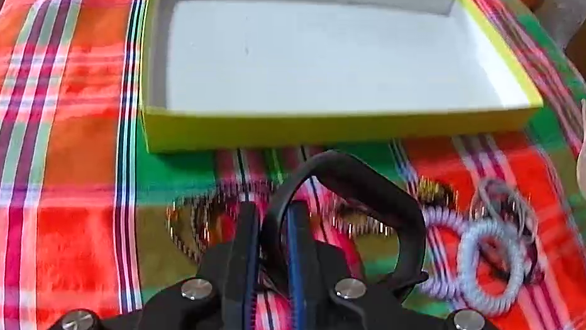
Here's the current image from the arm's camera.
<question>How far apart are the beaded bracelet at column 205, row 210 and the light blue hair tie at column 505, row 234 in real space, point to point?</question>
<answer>16.9 centimetres</answer>
